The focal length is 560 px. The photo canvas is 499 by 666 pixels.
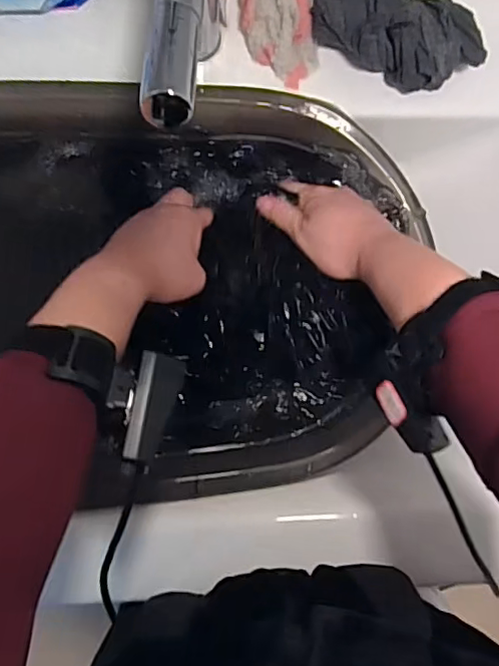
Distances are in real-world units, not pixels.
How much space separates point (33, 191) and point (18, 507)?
0.292m

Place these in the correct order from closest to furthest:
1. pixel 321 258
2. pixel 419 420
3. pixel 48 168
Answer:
pixel 419 420 → pixel 321 258 → pixel 48 168

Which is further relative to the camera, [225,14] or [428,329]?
[225,14]

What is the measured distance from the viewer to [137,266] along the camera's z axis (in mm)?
366

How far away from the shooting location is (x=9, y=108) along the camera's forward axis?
45.6 centimetres

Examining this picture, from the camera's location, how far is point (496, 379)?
28.2 cm

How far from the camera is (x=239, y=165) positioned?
0.487 metres

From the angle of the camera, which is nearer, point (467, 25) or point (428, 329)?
point (428, 329)

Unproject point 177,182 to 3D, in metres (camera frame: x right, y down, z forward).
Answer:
(-0.062, -0.132, 0.481)

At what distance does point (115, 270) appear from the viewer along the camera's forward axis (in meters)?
0.356

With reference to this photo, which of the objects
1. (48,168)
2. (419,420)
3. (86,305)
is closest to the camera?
(86,305)

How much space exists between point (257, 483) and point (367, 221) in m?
0.228

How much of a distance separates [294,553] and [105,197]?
322 millimetres

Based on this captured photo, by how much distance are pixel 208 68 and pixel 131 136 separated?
0.287 ft

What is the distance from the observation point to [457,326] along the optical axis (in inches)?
12.47

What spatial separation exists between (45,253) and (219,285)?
0.479 feet

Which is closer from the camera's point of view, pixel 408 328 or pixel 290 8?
pixel 408 328

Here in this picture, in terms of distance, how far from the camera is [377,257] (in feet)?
1.242

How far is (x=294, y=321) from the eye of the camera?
1.394 feet

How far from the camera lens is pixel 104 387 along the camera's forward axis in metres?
0.318

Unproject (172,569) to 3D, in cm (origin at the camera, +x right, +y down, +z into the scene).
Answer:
(-5.5, 16.8, 41.2)

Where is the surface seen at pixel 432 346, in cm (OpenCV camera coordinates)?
(10.7, 0.8, 32.6)

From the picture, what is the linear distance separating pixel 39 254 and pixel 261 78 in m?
0.237
